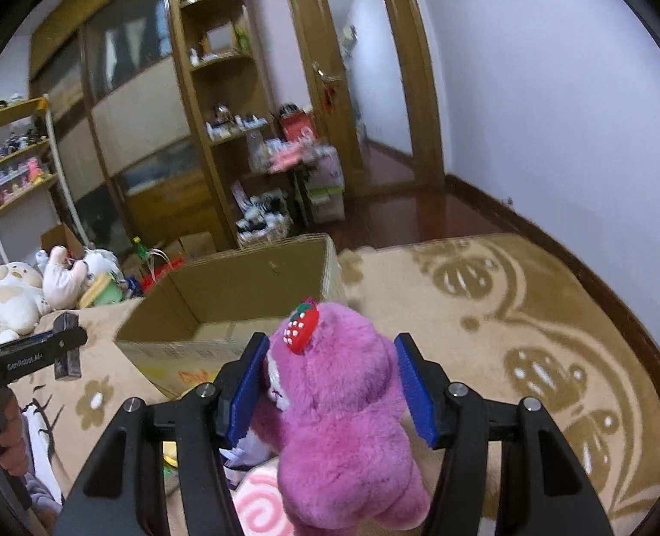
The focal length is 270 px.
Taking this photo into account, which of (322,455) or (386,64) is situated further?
(386,64)

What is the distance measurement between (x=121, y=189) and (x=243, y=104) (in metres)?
0.919

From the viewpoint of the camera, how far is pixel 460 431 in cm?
5.2

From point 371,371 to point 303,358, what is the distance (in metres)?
0.023

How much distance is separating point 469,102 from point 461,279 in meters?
1.595

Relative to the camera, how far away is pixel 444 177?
192.4cm

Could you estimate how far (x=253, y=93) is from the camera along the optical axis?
121.6 centimetres

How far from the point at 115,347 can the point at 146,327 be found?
9.01 inches

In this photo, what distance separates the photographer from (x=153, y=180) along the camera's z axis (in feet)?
4.148

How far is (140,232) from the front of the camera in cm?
139.8

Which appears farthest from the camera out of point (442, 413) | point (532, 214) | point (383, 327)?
point (532, 214)

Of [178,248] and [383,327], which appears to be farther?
[178,248]

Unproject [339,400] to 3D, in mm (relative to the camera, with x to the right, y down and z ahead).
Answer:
(3, 41, 75)

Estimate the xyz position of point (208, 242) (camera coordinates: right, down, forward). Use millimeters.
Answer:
(-604, -126, 1226)

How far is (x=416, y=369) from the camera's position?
8.1 cm

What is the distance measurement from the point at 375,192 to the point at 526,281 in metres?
1.788

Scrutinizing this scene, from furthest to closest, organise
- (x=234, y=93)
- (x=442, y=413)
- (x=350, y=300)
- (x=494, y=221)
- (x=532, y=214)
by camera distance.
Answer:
(x=494, y=221) → (x=234, y=93) → (x=532, y=214) → (x=350, y=300) → (x=442, y=413)

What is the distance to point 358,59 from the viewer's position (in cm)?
144.5

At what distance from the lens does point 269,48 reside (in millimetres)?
1316

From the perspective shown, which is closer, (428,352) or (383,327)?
(428,352)

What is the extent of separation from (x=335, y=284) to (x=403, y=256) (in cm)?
20.1

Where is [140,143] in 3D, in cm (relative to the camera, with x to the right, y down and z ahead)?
(-102.8, -67.9, 105.4)

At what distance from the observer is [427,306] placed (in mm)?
315
